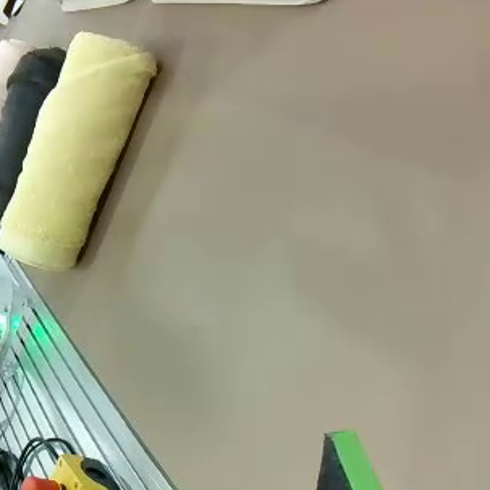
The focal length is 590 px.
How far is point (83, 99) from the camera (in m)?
0.466
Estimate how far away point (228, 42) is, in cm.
41.9
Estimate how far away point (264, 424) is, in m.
0.306
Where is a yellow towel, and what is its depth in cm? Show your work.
Pixel: (71, 147)
Edge pixels: (26, 264), (119, 41)
Size in pixels = sqrt((119 - 26)**2 + (264 - 41)**2) = 242 px
Physical size ~ 20.8 cm
Distance from the camera = focal length * physical size / size in pixels = 590 * 20.8 / 242 = 50.7 cm
